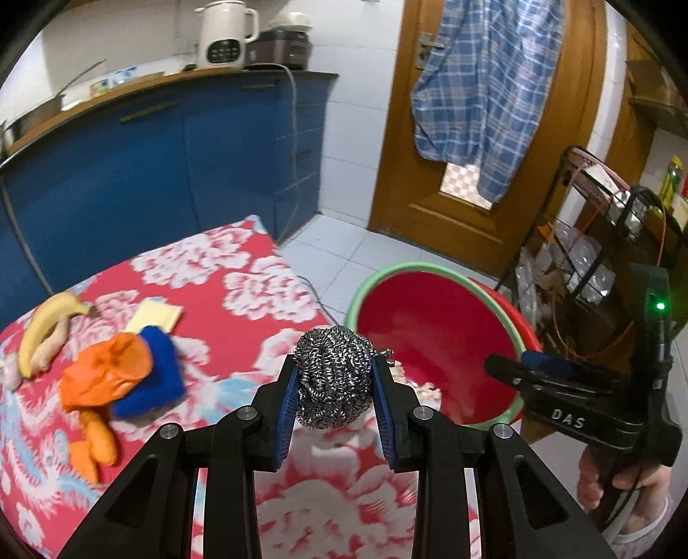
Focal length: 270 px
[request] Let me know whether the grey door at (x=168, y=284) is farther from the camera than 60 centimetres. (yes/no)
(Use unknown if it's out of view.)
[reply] unknown
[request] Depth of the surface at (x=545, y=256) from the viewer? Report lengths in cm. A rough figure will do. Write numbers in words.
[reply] Ninety-three centimetres.
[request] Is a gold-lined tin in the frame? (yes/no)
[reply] No.
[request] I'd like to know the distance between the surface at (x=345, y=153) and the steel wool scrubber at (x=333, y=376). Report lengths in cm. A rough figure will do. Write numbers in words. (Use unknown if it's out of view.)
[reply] One hundred twenty-eight centimetres.
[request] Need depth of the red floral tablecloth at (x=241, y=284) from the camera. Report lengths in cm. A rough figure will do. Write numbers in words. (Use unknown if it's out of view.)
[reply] Twenty-nine centimetres.
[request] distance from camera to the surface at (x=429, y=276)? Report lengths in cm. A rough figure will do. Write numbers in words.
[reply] Thirty-seven centimetres.
